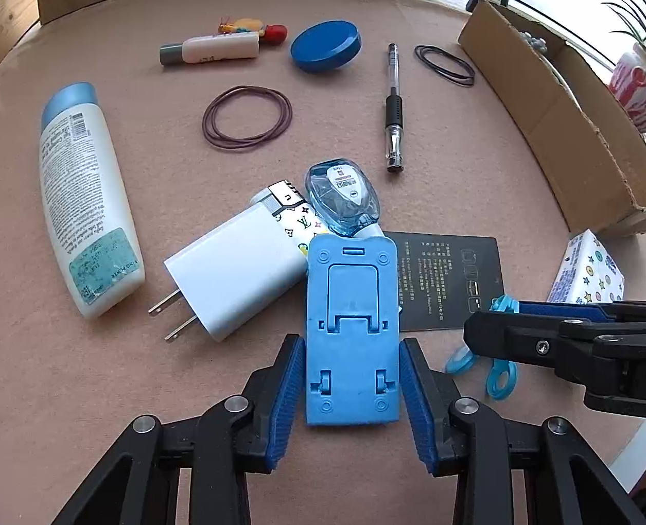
[INFO] distance from camera to point <230, 136>: 16.2 centimeters
[INFO] the flat blue plastic phone stand at pixel <350, 332> observed depth: 12.0 centimeters
[INFO] the white lotion bottle at pixel <84, 198> distance from viewpoint: 10.9 centimeters
[INFO] the flat blue plastic phone stand at pixel <350, 332> distance from the white lotion bottle at pixel <84, 198>: 12.9 centimeters
[INFO] the pink felt tabletop at pixel <478, 157> → point <154, 59> length: 25.1 centimeters
